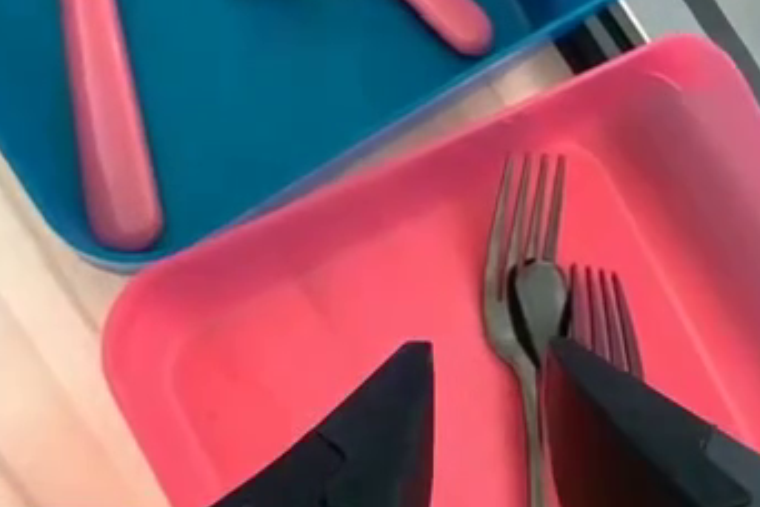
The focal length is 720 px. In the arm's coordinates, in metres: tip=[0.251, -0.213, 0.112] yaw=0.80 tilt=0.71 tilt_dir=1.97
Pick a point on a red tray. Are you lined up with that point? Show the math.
Red tray: pixel (278, 350)
Spot straight below the gripper: (338, 409)
Offset right in the image ≈ -0.018 m
Offset up in the image ≈ 0.017 m
Image right, in the arm's axes = (cos(yaw), sin(yaw)) = (cos(0.80), sin(0.80)) = (0.697, 0.717)
Image up, in the arm's axes = (-sin(yaw), cos(yaw)) = (-0.717, 0.697)
Move = offset right * image right + offset up * image up = -0.018 * (0.697, 0.717) + 0.017 * (-0.717, 0.697) = (-0.025, -0.001) m
Goal = tip + move = (0.251, -0.213) + (-0.025, -0.001) = (0.226, -0.214) m
Distance to move = sqrt((-0.025)^2 + (-0.001)^2) = 0.025 m
Lined up (within 0.02 m)? 0.025 >= 0.02, so no
